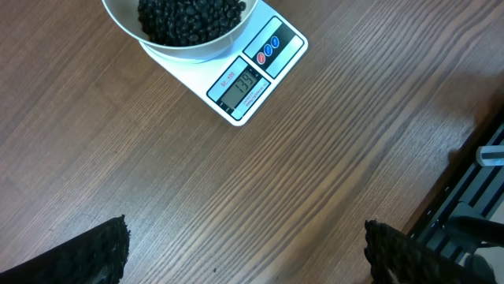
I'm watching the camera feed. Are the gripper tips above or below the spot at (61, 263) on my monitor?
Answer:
above
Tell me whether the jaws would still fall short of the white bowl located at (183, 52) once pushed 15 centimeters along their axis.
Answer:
yes
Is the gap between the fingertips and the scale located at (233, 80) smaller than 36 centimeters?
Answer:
yes
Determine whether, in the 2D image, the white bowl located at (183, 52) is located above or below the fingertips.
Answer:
above
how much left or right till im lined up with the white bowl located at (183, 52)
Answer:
left 72 millimeters
